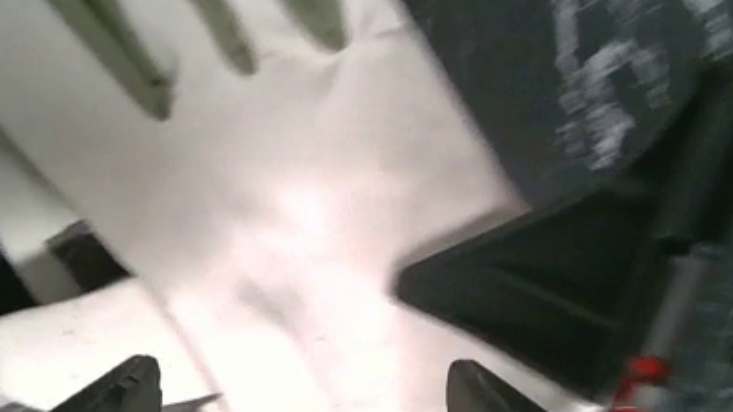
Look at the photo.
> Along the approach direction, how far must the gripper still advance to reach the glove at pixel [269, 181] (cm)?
10 centimeters
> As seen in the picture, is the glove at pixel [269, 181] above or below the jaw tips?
above
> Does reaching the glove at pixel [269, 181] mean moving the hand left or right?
left
